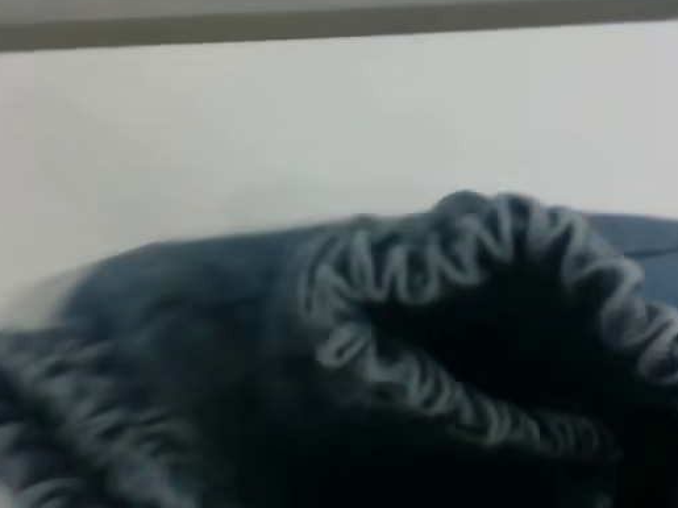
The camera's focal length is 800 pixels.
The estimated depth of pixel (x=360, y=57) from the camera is 30.1 cm.
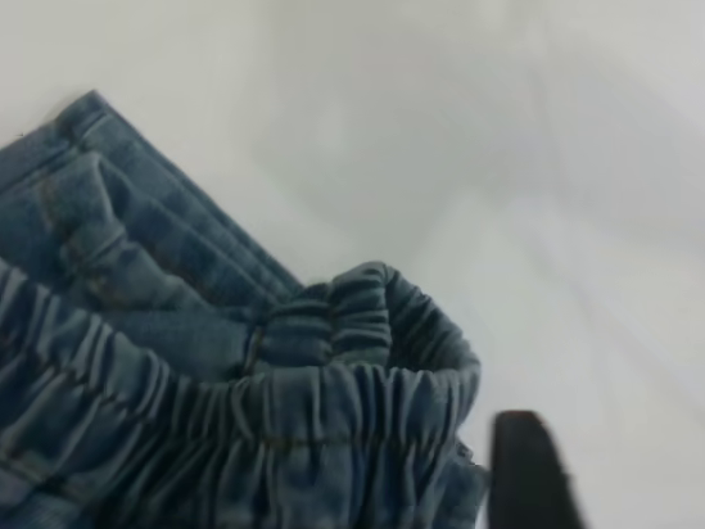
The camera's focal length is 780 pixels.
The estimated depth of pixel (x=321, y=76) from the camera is 30.0 cm.
